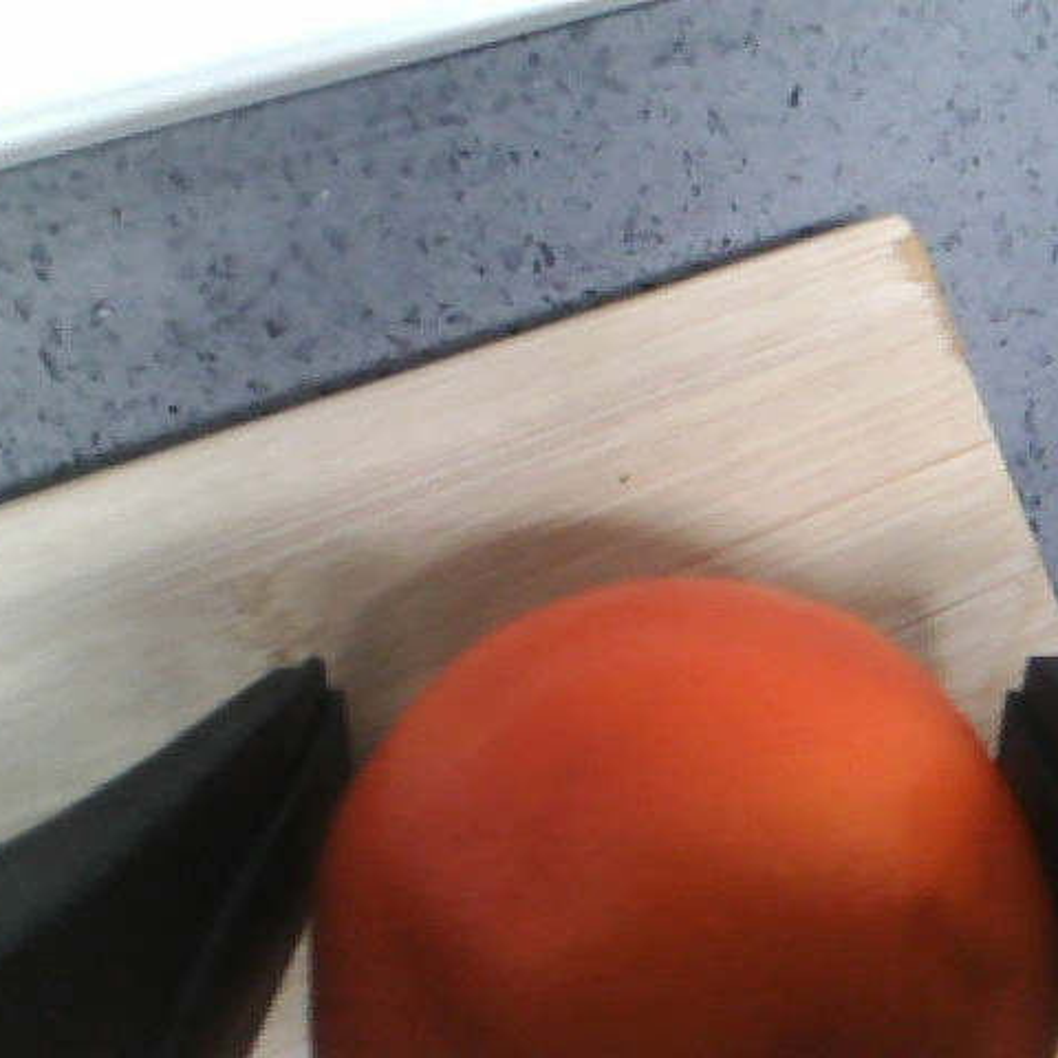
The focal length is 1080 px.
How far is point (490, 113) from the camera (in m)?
0.15
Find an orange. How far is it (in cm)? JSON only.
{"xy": [684, 821], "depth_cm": 8.3}
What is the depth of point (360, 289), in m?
0.15
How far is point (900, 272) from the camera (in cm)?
14.8
